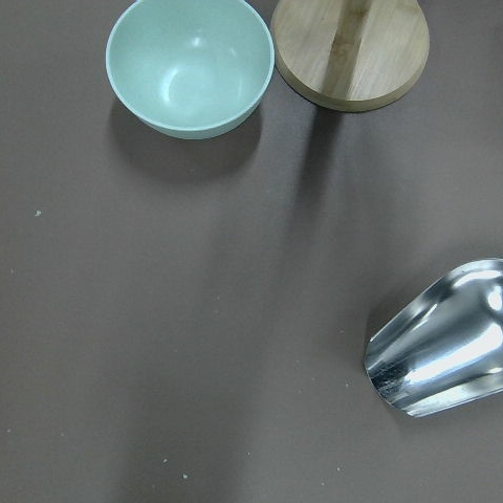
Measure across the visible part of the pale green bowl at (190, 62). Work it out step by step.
True size ≈ 13.1 cm
Opposite edges: (107, 69), (272, 69)
Size in the image = 272 - 107 = 165 px
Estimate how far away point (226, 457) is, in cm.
37.4
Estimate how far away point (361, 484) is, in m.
0.373
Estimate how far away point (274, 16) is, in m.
0.454
